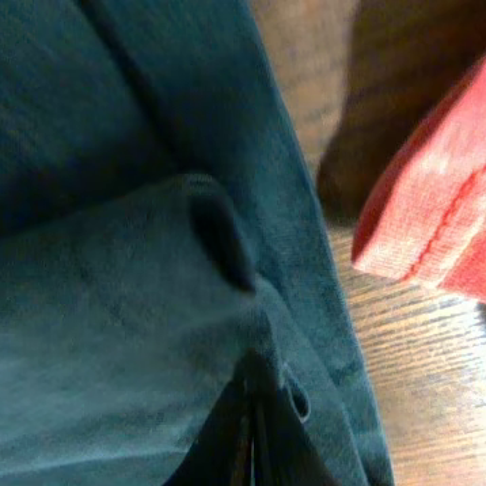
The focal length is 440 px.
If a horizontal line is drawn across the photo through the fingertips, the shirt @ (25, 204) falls above it.
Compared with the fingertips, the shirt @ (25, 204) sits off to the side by 42 millimetres left.
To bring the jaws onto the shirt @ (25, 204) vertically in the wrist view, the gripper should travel 44 millimetres up.
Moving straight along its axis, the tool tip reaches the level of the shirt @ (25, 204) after 5 millimetres.
